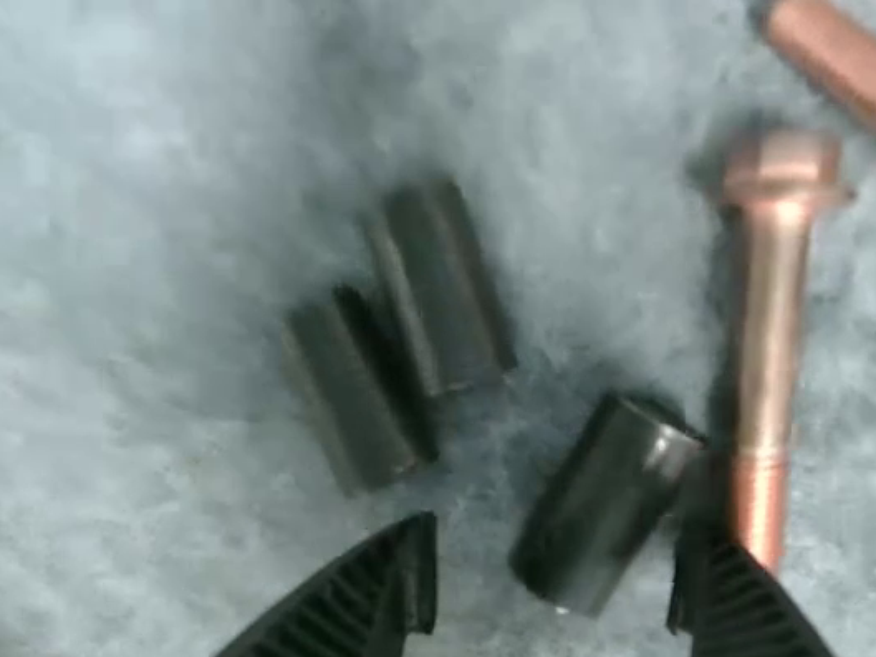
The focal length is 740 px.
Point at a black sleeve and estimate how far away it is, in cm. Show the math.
Location: (606, 502)
Edge pixels: (557, 469), (652, 533)
Size in pixels = √((652 - 557)² + (533 - 469)²) = 115 px
Actual size ≈ 1.8 cm
Distance from the camera = focal length × actual size / size in pixels = 740 × 1.8 / 115 = 11.6 cm
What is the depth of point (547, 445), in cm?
12.9
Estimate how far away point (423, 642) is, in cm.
13.7
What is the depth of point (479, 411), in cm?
13.2
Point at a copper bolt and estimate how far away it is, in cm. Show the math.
Location: (767, 331)
Edge pixels: (729, 499), (795, 130)
Size in pixels = √((795 - 729)² + (499 - 130)²) = 375 px
Actual size ≈ 5.5 cm
Distance from the camera = focal length × actual size / size in pixels = 740 × 5.5 / 375 = 10.9 cm
